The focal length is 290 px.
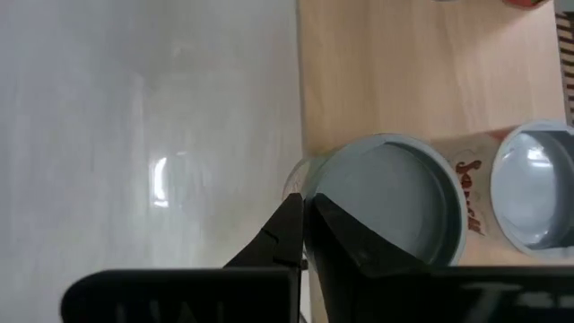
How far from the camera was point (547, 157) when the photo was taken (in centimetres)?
13.9

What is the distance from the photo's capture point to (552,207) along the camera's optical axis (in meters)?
0.14

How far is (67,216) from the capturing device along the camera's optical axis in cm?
27.3

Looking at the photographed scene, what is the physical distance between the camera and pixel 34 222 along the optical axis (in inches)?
10.53

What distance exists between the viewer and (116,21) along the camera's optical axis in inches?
11.57

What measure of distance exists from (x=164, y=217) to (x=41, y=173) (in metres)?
0.12

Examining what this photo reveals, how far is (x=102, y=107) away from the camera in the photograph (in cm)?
28.6

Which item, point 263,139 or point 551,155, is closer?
point 551,155

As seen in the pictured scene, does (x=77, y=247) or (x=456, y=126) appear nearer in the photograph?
(x=456, y=126)

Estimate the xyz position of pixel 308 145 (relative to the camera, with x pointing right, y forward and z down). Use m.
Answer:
(0.013, 0.176, -0.010)

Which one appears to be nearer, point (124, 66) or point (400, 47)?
point (400, 47)

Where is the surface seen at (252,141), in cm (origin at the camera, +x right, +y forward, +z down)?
(-3.7, 31.4, -2.2)

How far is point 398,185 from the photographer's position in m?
0.12

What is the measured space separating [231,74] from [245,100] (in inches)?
1.24

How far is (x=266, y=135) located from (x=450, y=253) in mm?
230

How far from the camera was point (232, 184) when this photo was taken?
30.7 centimetres

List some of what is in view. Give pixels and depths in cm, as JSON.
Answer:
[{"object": "can", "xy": [389, 202], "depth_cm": 11.6}]

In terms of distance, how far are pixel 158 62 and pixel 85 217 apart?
16.9cm
